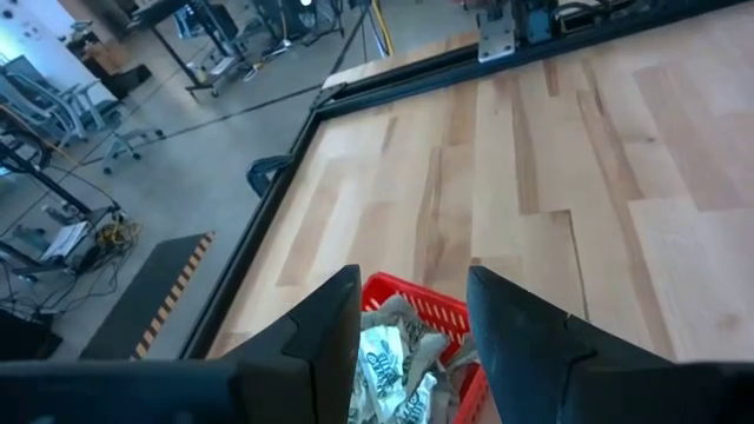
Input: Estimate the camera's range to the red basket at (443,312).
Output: 26.9 centimeters
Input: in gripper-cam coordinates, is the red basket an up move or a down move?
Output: Down
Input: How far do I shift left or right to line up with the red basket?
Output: 3.4 centimeters to the right
